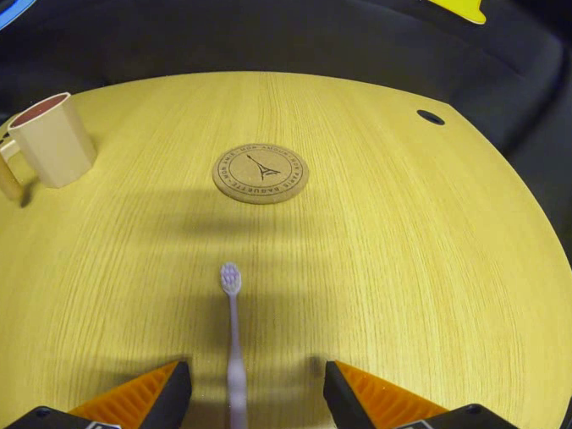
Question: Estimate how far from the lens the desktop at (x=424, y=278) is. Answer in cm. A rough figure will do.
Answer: 20 cm.

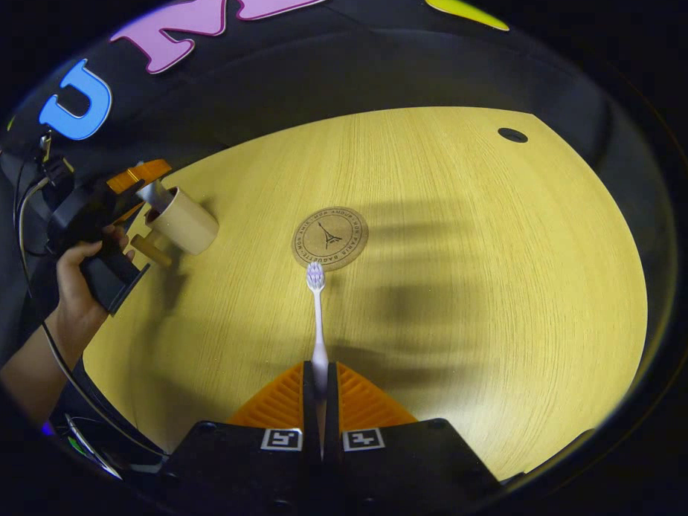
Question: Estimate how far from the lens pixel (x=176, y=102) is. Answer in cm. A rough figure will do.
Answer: 31 cm.

